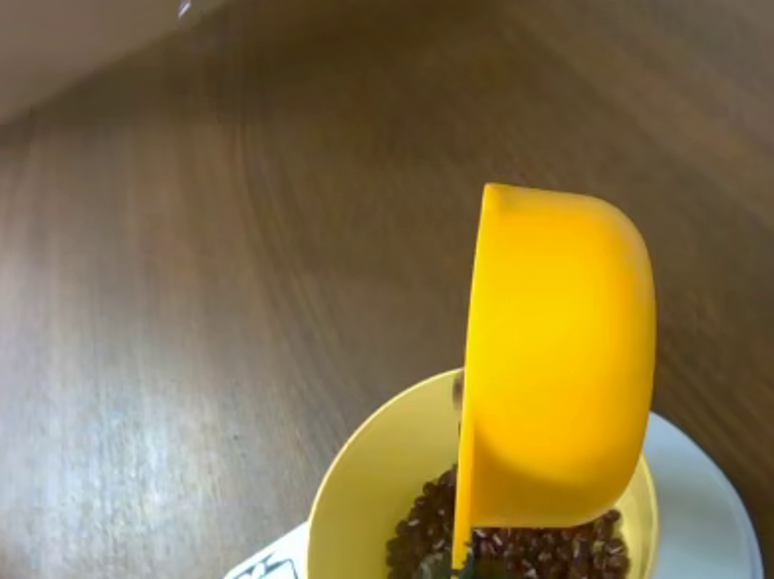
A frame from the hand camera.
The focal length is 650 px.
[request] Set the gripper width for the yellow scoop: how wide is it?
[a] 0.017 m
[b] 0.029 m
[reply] b
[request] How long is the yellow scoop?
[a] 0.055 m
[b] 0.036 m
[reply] a
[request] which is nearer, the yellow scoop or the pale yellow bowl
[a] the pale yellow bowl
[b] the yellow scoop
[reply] b
